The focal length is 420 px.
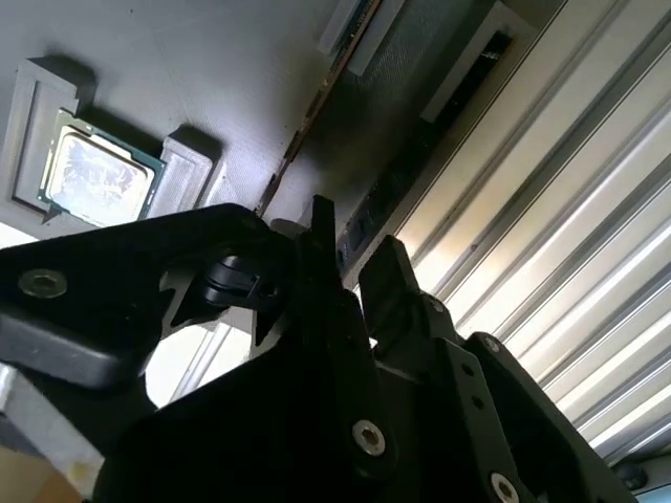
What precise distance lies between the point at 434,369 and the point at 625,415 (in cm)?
20.5

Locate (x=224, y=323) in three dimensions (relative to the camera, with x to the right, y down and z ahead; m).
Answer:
(-0.050, 0.033, 0.189)

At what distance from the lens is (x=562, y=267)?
182mm

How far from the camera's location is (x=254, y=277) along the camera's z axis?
10.6 cm

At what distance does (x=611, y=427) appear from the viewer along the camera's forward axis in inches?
9.10

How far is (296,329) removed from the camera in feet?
0.293

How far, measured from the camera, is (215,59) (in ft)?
0.448

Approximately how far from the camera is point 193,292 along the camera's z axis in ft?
0.341

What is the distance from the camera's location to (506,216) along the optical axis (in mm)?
171

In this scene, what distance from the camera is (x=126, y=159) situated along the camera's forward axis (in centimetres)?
14.2

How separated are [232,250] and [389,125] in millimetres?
78

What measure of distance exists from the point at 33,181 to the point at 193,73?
71 mm

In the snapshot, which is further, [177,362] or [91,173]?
[177,362]

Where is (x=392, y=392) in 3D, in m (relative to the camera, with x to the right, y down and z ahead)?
(0.011, 0.027, 0.080)

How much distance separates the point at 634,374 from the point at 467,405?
7.56 inches

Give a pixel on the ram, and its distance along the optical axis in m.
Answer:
(309,119), 0.144 m

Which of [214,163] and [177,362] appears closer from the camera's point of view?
[214,163]

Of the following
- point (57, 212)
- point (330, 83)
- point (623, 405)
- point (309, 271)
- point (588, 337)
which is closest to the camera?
point (309, 271)
